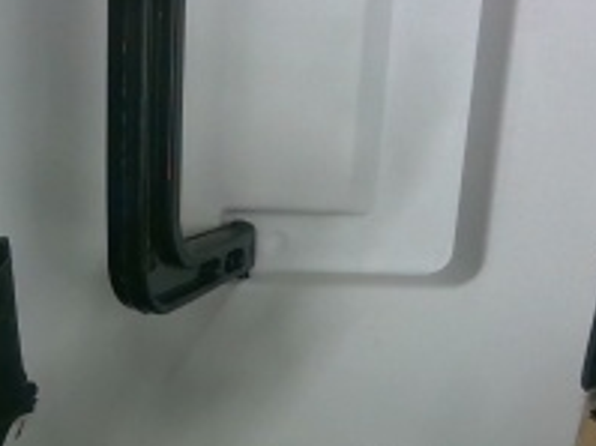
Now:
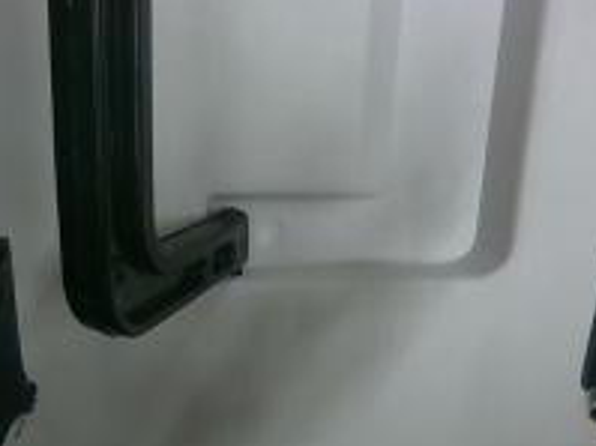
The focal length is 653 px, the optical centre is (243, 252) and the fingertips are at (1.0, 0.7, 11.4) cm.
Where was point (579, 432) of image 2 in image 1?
[547, 430]
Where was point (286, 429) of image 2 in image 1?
[285, 416]
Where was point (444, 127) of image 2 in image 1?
[424, 158]
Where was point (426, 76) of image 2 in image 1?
[409, 115]
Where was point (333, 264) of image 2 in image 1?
[328, 272]
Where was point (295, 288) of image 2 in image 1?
[293, 291]
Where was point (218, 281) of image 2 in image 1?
[229, 280]
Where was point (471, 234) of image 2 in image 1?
[448, 250]
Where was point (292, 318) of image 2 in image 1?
[291, 316]
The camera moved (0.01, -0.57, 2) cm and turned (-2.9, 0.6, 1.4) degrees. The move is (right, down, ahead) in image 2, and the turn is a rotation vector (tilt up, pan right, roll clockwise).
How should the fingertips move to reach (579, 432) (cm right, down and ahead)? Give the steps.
In image 1: (547, 430)
Lens distortion: small
Without the rotation = (547, 430) rotated by (2.9, -0.6, -1.4) degrees = (539, 387)
Parallax in y = 387 - 432 = -45 px
Pixels from centre = 387 - 252 = 135 px
Depth = (focal length * move down - pixels from centre * move ahead) / parallax = (653 * (-0.57) - 135 * 2) / (-45) = (-372.21 - 270) / (-45) = -642.21 / (-45) = 14.3 cm
Right of the camera = (x - centre x) * depth / focal length = (579 - 243) * 14.3 / 653 = 7.4 cm
Down from the camera = (y - centre y) * depth / focal length = (432 - 252) * 14.3 / 653 = 3.9 cm
From the fingertips = (right, down, depth) - fingertips = (7.4, 3.9, 14.3) - (1.0, 0.7, 11.4) = (6.4, 3.2, 2.9) cm
Between the fingers? no
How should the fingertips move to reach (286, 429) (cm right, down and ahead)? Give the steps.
In image 1: (285, 416)
Lens distortion: small
Without the rotation = (285, 416) rotated by (2.9, -0.6, -1.4) degrees = (281, 380)
Parallax in y = 380 - 429 = -49 px
Pixels from centre = 380 - 252 = 128 px
Depth = (focal length * move down - pixels from centre * move ahead) / parallax = (653 * (-0.57) - 128 * 2) / (-49) = (-372.21 - 256) / (-49) = -628.21 / (-49) = 12.8 cm
Right of the camera = (x - centre x) * depth / focal length = (286 - 243) * 12.8 / 653 = 0.8 cm
Down from the camera = (y - centre y) * depth / focal length = (429 - 252) * 12.8 / 653 = 3.5 cm
From the fingertips = (right, down, depth) - fingertips = (0.8, 3.5, 12.8) - (1.0, 0.7, 11.4) = (-0.2, 2.8, 1.4) cm
Between the fingers? no
